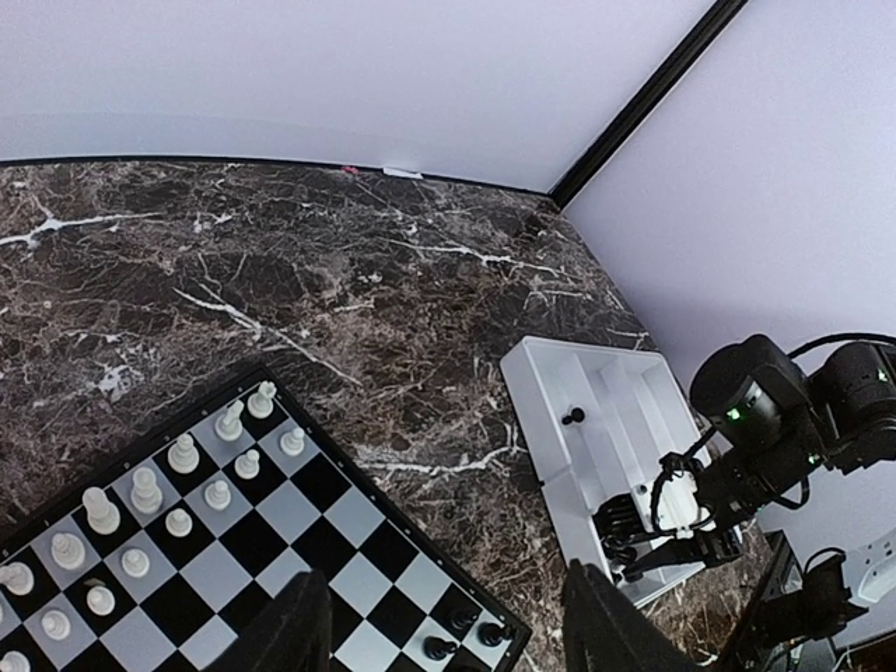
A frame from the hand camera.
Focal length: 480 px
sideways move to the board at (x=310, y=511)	Left: 3.3 inches.
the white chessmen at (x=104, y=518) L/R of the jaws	Left.
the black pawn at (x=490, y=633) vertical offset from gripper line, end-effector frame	Down: 8.4 inches.
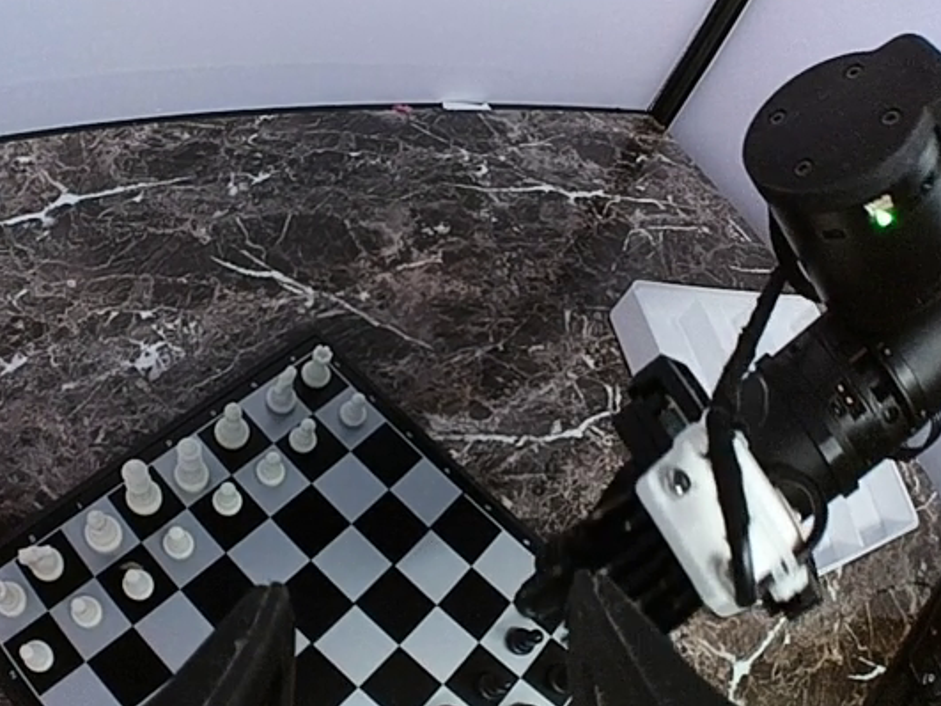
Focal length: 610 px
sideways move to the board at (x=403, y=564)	Left: 0.4 inches.
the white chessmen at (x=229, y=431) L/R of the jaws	Left.
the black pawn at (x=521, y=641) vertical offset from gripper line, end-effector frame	Down: 7.9 inches.
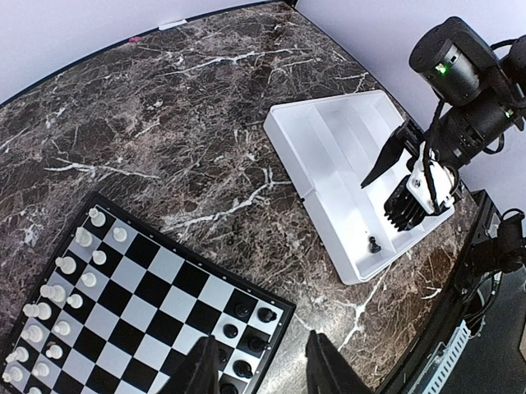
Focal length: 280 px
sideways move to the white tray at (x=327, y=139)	Right: 4.2 inches.
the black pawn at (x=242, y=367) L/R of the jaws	Left.
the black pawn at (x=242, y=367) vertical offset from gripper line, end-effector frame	Down: 7.7 inches.
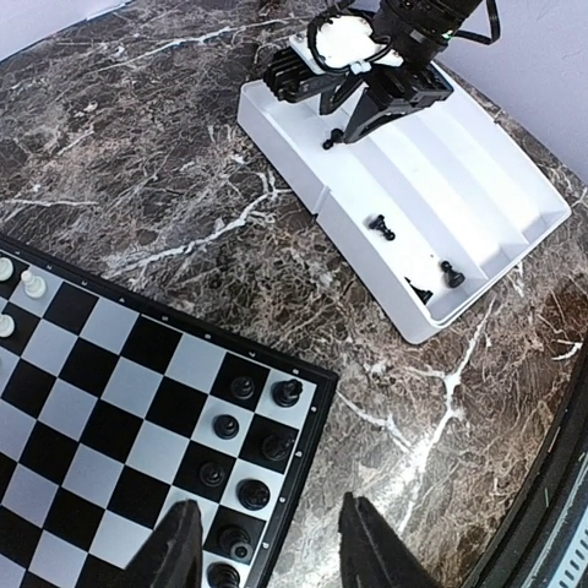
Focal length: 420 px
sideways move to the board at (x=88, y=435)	Left: 4.4 inches.
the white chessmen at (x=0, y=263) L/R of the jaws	Left.
